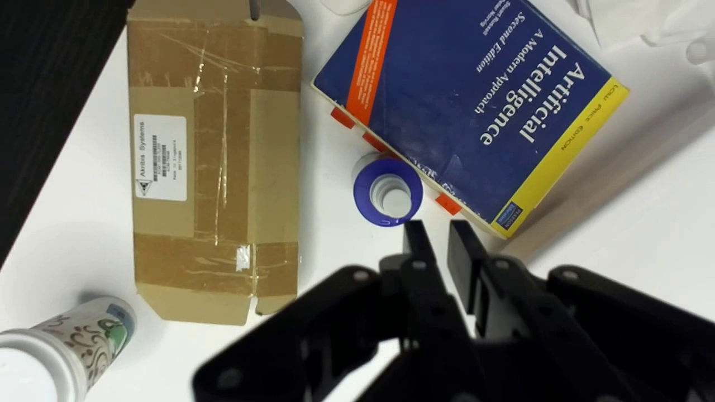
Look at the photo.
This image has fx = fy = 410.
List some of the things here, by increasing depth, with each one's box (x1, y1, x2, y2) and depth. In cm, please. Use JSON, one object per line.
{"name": "white paper cup", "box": [0, 297, 136, 402], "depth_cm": 31.9}
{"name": "brown cardboard box", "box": [128, 0, 303, 324], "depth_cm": 35.1}
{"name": "blue book", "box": [313, 0, 628, 237], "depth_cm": 38.8}

